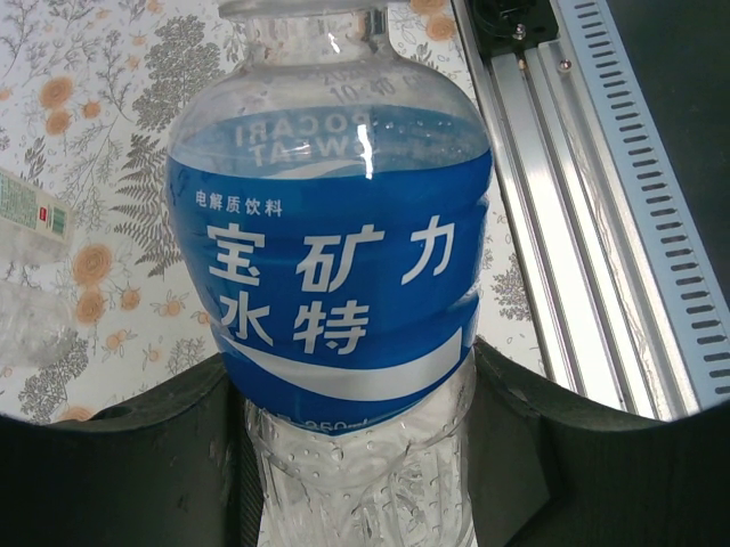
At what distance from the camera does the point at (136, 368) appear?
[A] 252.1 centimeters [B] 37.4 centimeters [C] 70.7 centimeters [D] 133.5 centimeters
[B]
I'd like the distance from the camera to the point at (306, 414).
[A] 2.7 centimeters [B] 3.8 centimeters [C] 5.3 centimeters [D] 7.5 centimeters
[D]
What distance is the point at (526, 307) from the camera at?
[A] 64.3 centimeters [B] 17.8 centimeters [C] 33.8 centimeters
[C]
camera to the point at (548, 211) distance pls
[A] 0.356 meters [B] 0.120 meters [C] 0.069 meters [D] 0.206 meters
[A]
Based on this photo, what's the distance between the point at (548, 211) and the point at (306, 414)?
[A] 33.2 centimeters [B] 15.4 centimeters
[A]
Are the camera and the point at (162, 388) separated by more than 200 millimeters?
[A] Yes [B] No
[B]
